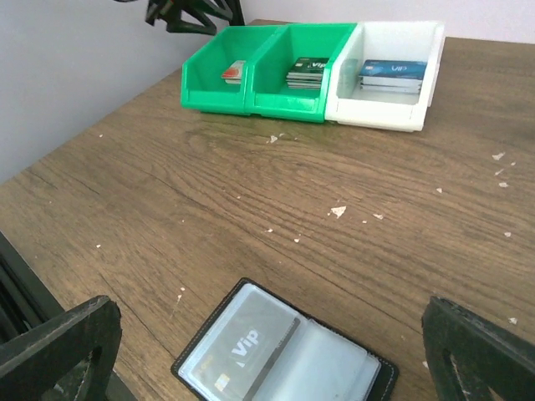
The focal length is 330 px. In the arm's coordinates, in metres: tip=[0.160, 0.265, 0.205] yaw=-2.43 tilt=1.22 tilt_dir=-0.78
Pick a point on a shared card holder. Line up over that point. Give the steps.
Shared card holder: pixel (259, 350)
Where the gripper would land: below the picture
Gap right in the picture ≈ -0.047 m
Gap up in the picture ≈ 0.056 m
Picture right, in the arm's axes = (cos(yaw), sin(yaw)) = (cos(-2.43), sin(-2.43)) = (-0.757, -0.653)
Picture up, in the arm's axes = (-sin(yaw), cos(yaw)) = (0.653, -0.757)
Move = gap right × picture right + gap up × picture up = -0.047 × (-0.757, -0.653) + 0.056 × (0.653, -0.757) = (0.072, -0.012) m
New position = tip + move = (0.160, 0.265) + (0.072, -0.012) = (0.232, 0.253) m
Length of the move = √(0.072² + (-0.012)²) = 0.073 m
Lined up to begin with (within 0.02 m)? 0.073 ≥ 0.02, so no
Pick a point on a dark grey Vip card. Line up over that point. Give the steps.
Dark grey Vip card: pixel (235, 365)
Where the gripper would land: below the picture
Gap right in the picture ≈ -0.066 m
Gap up in the picture ≈ 0.045 m
Picture right, in the arm's axes = (cos(yaw), sin(yaw)) = (cos(-2.43), sin(-2.43)) = (-0.757, -0.653)
Picture up, in the arm's axes = (-sin(yaw), cos(yaw)) = (0.653, -0.757)
Move = gap right × picture right + gap up × picture up = -0.066 × (-0.757, -0.653) + 0.045 × (0.653, -0.757) = (0.079, 0.009) m
New position = tip + move = (0.160, 0.265) + (0.079, 0.009) = (0.239, 0.274) m
Length of the move = √(0.079² + 0.009²) = 0.080 m
Lined up to begin with (within 0.02 m)? 0.080 ≥ 0.02, so no
